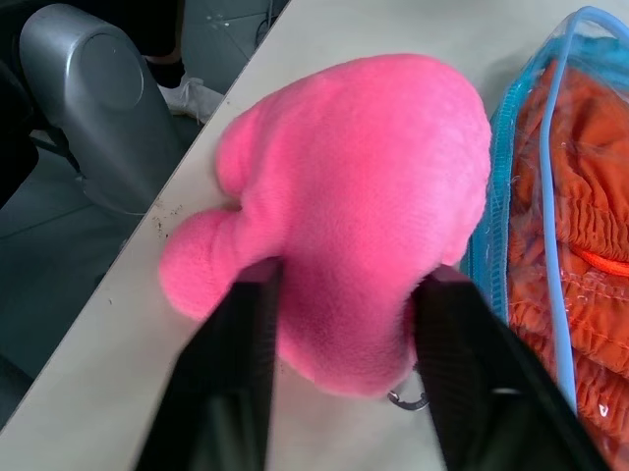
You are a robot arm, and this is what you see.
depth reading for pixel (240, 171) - 12.7 cm
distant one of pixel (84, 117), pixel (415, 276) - Pixel (84, 117)
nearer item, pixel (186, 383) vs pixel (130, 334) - Pixel (186, 383)
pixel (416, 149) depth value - 8.7 cm
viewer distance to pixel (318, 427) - 12.7 cm
